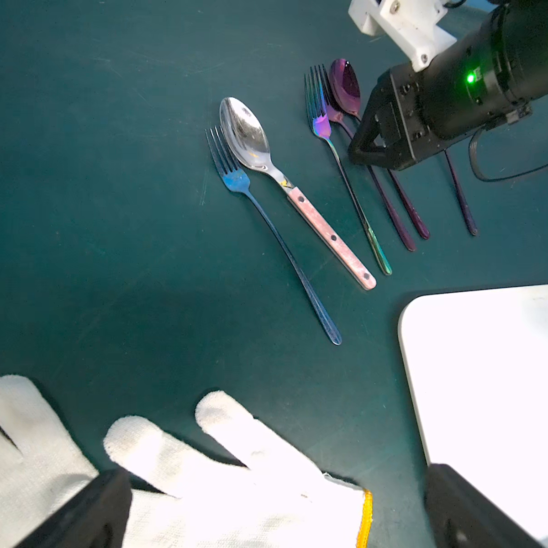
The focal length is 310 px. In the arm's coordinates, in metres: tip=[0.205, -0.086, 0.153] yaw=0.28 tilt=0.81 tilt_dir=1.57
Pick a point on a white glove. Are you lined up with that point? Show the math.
White glove: at (34, 455)
Where the gripper would land if lowered vertically: (226, 424)
Gap right in the picture ≈ -0.118 m
Gap up in the picture ≈ -0.013 m
Picture right, in the arm's axes = (cos(yaw), sin(yaw)) = (cos(0.28), sin(0.28)) = (0.961, 0.276)
Picture up, in the arm's axes = (-sin(yaw), cos(yaw)) = (-0.276, 0.961)
Move = gap right · picture right + gap up · picture up = -0.118 · (0.961, 0.276) + (-0.013) · (-0.276, 0.961) = (-0.110, -0.045) m
New position = tip + move = (0.205, -0.086) + (-0.110, -0.045) = (0.095, -0.131) m
Length of the move = √((-0.110)² + (-0.045)²) = 0.119 m
Lined up (within 0.02 m)? 0.119 ≥ 0.02, so no
